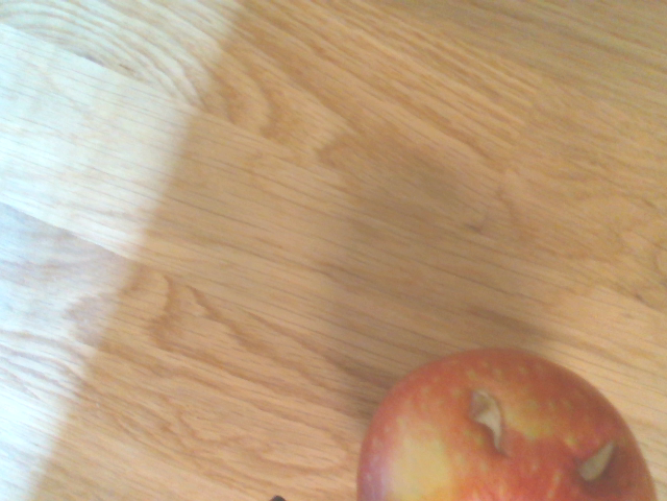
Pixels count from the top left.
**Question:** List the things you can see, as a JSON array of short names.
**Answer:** ["red and yellow apple", "wood-grain surface", "small dark object at the bottom edge"]

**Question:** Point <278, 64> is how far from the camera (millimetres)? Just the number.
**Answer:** 198

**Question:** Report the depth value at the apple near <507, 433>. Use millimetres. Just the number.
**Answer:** 138

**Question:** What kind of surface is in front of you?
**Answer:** It is a light brown surface with a wood grain, partly lit by bright light.

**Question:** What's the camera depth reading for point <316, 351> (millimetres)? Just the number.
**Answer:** 199

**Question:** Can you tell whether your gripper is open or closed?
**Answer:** No, the gripper can't be made out clearly.

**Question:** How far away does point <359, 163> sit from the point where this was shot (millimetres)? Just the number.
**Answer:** 198

